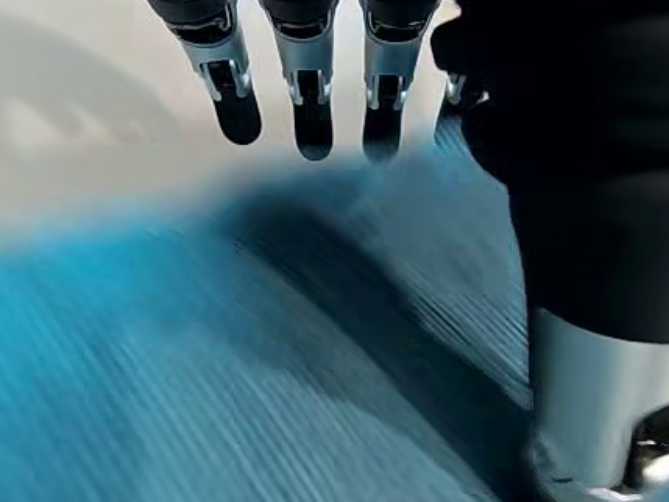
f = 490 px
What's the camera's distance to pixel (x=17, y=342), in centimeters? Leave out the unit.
12.4
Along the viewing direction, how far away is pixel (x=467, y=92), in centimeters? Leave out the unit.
14.0
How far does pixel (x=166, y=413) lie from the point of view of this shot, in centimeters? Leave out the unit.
11.8
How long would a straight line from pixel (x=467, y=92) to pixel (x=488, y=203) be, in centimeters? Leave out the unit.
3.3
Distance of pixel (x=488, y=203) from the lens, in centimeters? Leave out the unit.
14.3
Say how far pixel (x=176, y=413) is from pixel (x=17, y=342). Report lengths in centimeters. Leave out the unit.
4.5
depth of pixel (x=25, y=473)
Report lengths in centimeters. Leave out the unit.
10.2
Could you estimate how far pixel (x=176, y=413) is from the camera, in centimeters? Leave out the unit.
11.8
